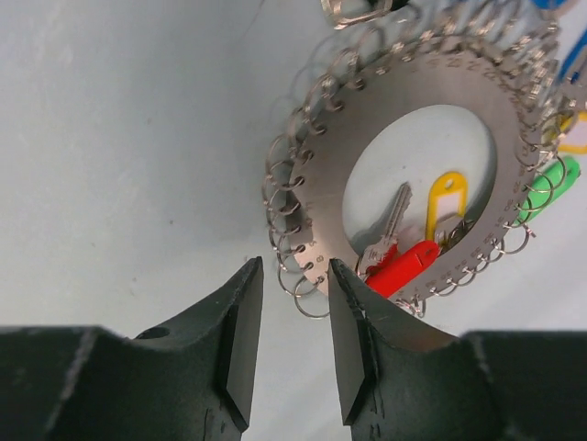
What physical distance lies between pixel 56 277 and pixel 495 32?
0.691 ft

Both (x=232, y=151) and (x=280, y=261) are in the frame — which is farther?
(x=280, y=261)

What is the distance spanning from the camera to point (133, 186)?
0.136 m

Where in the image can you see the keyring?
(319, 188)

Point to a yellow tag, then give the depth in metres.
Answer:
(446, 197), 0.188 metres

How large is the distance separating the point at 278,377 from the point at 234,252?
11.0 cm

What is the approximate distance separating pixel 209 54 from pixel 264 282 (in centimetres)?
10.9

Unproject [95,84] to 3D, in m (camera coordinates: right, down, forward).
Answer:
(-0.066, -0.045, 0.115)

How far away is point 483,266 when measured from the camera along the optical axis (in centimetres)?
23.4

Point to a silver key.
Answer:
(391,220)

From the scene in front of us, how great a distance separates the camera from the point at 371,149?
0.161 metres

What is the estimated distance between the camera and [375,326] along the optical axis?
7.7 centimetres

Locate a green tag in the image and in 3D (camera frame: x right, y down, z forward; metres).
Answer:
[571,173], at (0.160, -0.029, 0.207)

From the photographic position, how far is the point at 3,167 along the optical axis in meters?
0.119

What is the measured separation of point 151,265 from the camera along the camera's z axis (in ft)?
0.514

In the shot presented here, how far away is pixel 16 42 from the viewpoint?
10.4 centimetres

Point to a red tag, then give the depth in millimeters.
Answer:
(404,266), 185 millimeters

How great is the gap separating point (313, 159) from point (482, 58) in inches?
3.41

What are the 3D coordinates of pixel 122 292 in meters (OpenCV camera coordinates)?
(-0.078, 0.031, 0.159)

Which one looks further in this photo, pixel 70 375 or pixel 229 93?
pixel 229 93

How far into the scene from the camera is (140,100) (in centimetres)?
12.2

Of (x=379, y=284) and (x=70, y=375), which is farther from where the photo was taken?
(x=379, y=284)
